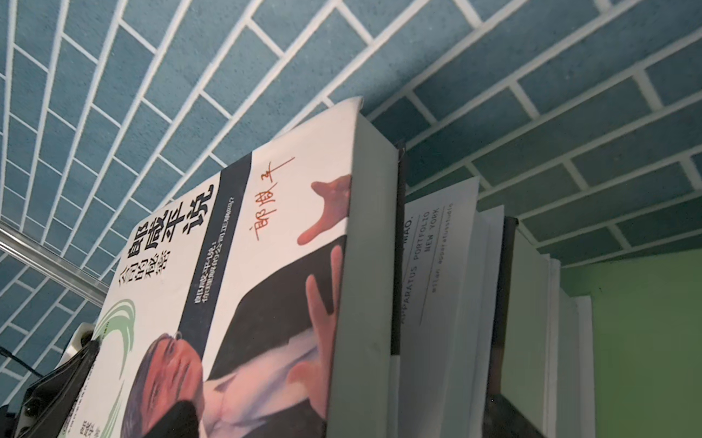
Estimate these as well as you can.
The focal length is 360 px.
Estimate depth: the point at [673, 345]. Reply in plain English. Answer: Around 0.20 m.
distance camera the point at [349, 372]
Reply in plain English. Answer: Maybe 0.11 m.
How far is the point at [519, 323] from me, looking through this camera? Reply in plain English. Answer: Roughly 0.18 m.
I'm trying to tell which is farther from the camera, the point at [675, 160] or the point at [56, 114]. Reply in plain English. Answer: The point at [56, 114] is further away.
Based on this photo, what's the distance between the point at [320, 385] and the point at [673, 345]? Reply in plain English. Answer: Roughly 0.20 m in a straight line.
